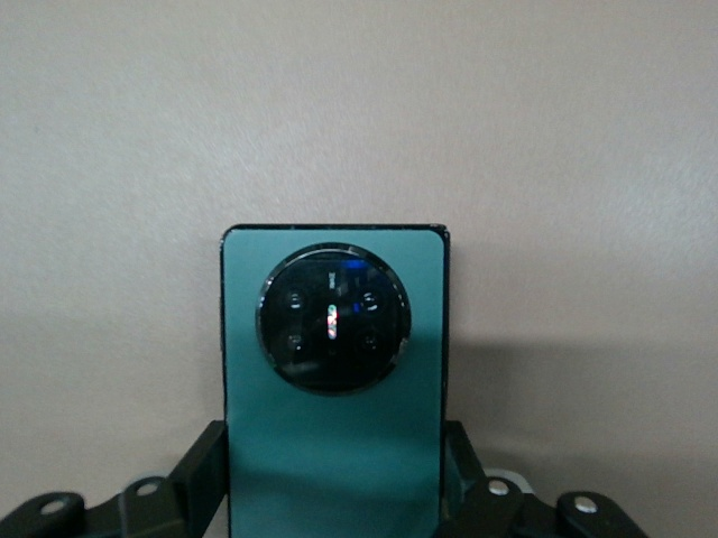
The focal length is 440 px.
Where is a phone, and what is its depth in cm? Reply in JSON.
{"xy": [334, 311], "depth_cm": 12.8}
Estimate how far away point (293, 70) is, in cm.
15.6
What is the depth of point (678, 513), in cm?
15.8
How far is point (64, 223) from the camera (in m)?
0.155
